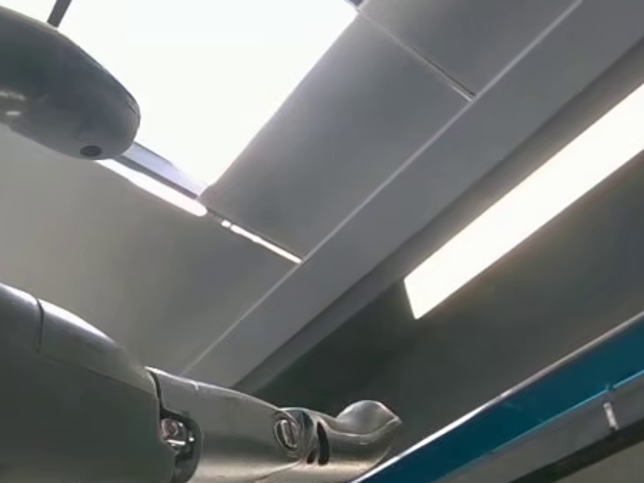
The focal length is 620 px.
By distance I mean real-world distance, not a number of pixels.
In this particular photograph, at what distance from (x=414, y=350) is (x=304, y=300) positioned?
528 mm

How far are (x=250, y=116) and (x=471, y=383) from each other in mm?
1377

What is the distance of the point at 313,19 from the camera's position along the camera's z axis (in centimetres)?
235.9

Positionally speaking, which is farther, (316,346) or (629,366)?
(316,346)

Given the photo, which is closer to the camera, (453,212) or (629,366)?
(629,366)

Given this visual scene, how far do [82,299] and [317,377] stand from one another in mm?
1167

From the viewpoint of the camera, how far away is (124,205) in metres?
2.506

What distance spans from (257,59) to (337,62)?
1.069 feet

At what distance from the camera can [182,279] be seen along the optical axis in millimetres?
2775

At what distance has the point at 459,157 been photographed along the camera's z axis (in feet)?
8.220

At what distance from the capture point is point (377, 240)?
267.8 centimetres

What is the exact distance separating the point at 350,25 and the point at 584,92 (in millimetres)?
891

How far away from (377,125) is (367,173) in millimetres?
210

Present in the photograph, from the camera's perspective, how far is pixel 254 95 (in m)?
2.502

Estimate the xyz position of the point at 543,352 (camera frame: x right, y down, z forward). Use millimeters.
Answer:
(777, 398, 2327)

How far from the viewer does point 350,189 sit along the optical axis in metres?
2.612

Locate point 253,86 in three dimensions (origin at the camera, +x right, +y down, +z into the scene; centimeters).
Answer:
(-28.1, -62.3, 248.0)

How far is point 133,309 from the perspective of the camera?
2.829 m

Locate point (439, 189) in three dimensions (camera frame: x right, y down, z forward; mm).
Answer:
(457, -208, 2575)

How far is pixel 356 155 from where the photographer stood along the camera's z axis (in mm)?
2527

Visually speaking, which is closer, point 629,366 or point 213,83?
point 629,366
